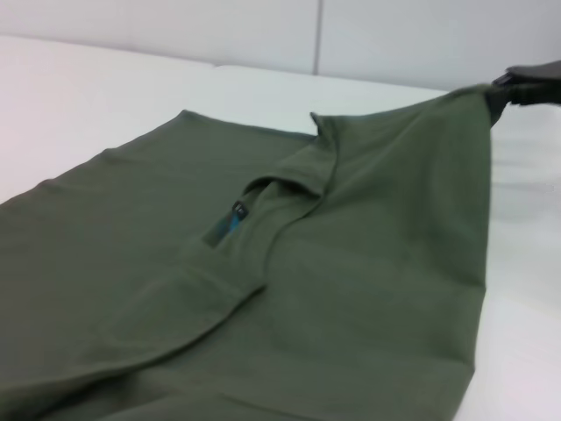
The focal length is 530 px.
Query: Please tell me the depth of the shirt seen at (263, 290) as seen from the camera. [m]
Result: 0.378 meters
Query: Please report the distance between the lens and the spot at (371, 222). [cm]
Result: 44.7 centimeters
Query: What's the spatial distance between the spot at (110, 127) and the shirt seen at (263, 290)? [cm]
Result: 39.0 centimeters
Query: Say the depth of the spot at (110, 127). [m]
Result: 0.673 meters
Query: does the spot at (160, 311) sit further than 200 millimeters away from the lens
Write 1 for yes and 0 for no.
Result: 1
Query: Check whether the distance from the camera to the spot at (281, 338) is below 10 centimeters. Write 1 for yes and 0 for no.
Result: 0
